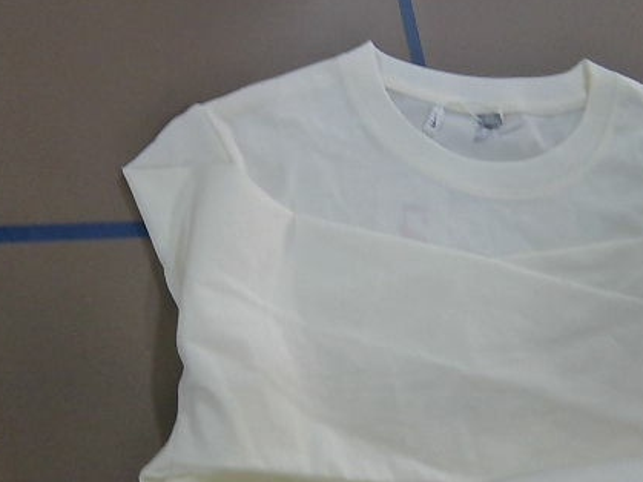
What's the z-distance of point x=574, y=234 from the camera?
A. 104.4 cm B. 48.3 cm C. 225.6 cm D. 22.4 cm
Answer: B
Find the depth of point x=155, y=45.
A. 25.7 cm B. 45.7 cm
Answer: B
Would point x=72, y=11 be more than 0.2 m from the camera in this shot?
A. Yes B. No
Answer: A
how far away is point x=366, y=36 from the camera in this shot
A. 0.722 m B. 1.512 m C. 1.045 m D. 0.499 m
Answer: D
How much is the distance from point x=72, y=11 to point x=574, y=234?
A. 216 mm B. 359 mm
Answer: B
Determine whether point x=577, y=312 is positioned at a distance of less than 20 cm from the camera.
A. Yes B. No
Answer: B
